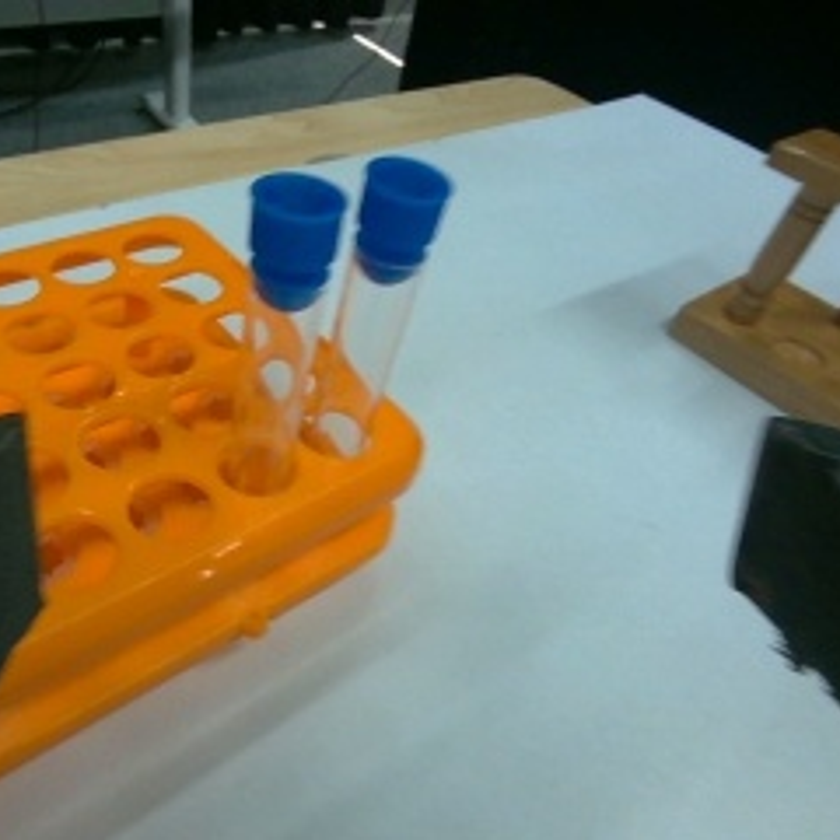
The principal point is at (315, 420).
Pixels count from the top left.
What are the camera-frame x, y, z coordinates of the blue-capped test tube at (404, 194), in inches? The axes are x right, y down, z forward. [0.6, -1.6, 5.3]
